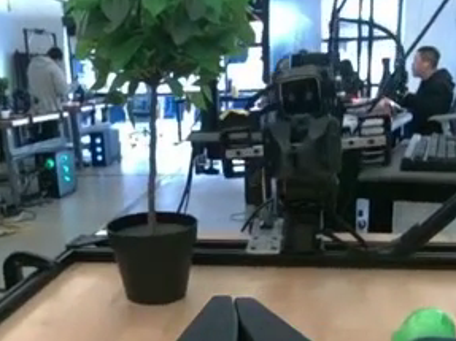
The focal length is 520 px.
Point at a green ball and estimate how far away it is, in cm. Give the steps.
Pixel: (429, 322)
Edges: (393, 336), (452, 318)
Span in the image = √((452 - 393)² + (336 - 318)²) = 62 px
Actual span ≈ 5.9 cm
Distance from the camera = focal length · actual span / span in the image = 520 · 5.9 / 62 = 49.5 cm
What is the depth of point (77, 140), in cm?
571.0
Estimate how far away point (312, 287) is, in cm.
70.3
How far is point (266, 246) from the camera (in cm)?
80.9
